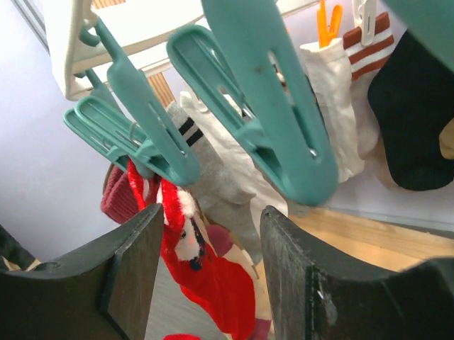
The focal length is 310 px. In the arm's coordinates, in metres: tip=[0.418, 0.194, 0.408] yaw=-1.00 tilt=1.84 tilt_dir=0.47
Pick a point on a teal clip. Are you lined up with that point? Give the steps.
Teal clip: pixel (164, 152)
Going straight down, the gripper lands at: (210, 210)
Error right in the image ≈ -0.002 m
Error up in the image ≈ -0.012 m (measured in the arm's xy plane; from this camera angle, the point appears above the landing spot)
Image right, in the arm's axes = (cos(yaw), sin(yaw)) = (cos(-1.00), sin(-1.00)) = (0.540, -0.841)
Image up, in the arm's axes = (-sin(yaw), cos(yaw)) = (0.841, 0.540)
Move = error right * image right + error up * image up = -0.002 * (0.540, -0.841) + (-0.012) * (0.841, 0.540) = (-0.011, -0.005) m
Target = tip + move = (0.418, 0.194) + (-0.011, -0.005) = (0.407, 0.189) m
Distance to move = sqrt((-0.011)^2 + (-0.005)^2) = 0.012 m
Lined up (within 0.02 m)? 0.012 < 0.02, so yes
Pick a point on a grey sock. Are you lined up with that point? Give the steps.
Grey sock: pixel (223, 198)
Going straight down, the gripper lands at: (210, 210)
Error right in the image ≈ -0.044 m (measured in the arm's xy plane; from this camera angle, the point appears right of the landing spot)
Error up in the image ≈ 0.204 m
Image right, in the arm's axes = (cos(yaw), sin(yaw)) = (cos(-1.00), sin(-1.00)) = (0.540, -0.841)
Image up, in the arm's axes = (-sin(yaw), cos(yaw)) = (0.841, 0.540)
Move = error right * image right + error up * image up = -0.044 * (0.540, -0.841) + 0.204 * (0.841, 0.540) = (0.148, 0.147) m
Target = tip + move = (0.418, 0.194) + (0.148, 0.147) = (0.566, 0.341) m
Distance to move = sqrt(0.148^2 + 0.147^2) = 0.209 m
Lined up (within 0.02 m)? 0.209 >= 0.02, so no
